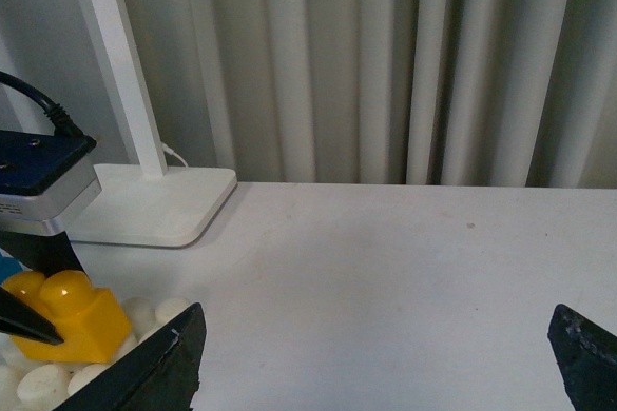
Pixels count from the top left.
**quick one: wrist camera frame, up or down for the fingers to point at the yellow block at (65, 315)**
Down.

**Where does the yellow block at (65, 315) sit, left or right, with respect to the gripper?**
Left.

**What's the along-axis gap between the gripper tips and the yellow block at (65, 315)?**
10.2 cm.

